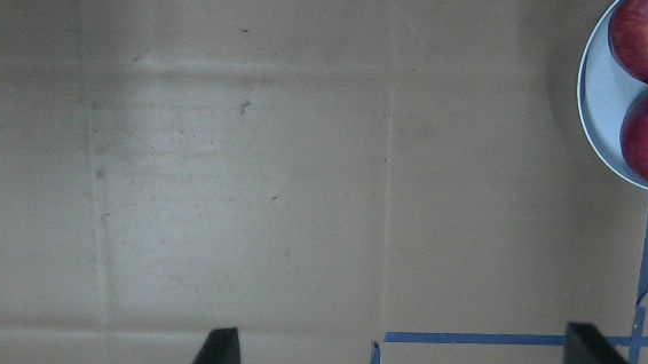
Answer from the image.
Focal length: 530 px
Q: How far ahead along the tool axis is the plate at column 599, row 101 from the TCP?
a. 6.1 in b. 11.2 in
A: b. 11.2 in
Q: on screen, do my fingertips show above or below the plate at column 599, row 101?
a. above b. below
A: b. below
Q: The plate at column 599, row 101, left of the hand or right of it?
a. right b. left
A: a. right
